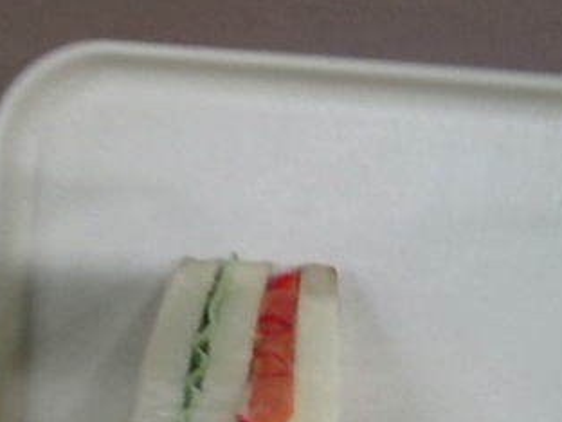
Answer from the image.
Q1. what depth is the point at (337, 100) at
Roughly is fine.
A1. about 8 inches

Q2. How far is the point at (117, 8) from where the picture was taken? Roughly is fine.
A2. about 9 inches

Q3. The point at (548, 224) — depth? Roughly is fine.
A3. about 8 inches

Q4. Could you estimate how far the point at (499, 287) is from the camera? Roughly is fine.
A4. about 8 inches

Q5. Please compute the straight-line distance between the point at (337, 100) and the point at (548, 224). Roughly is fine.
A5. about 3 inches

Q6. Need depth of the point at (126, 240) from the camera. Roughly is fine.
A6. about 8 inches

Q7. Is distance camera to the point at (38, 29) smaller than 4 inches?
A7. nope

Q8. how far apart the point at (38, 29) and the point at (395, 300)
Roughly is fine.
A8. about 5 inches

